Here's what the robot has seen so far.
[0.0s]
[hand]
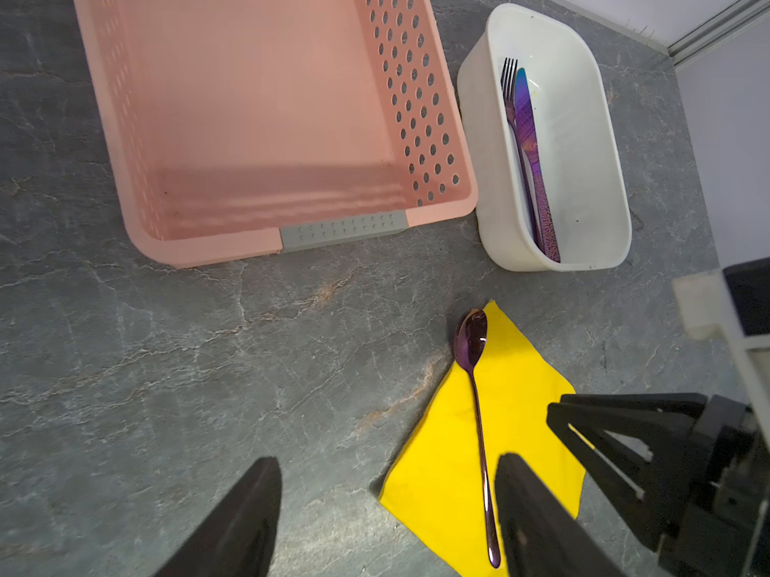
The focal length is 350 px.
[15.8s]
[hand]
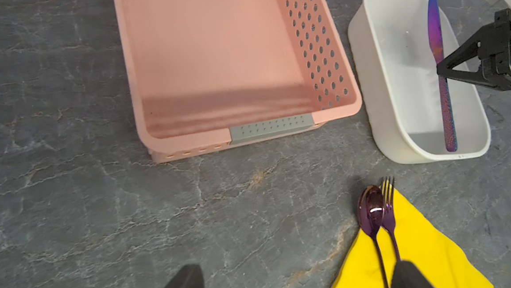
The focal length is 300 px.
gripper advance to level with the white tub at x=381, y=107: 0.276 m.
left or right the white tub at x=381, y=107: Right.
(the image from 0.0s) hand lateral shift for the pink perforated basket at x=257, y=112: Left: 0.094 m.
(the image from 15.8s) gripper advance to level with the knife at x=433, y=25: 0.361 m.
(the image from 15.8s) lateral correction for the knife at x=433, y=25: Right.
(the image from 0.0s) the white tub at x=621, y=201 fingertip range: 0.393 m.
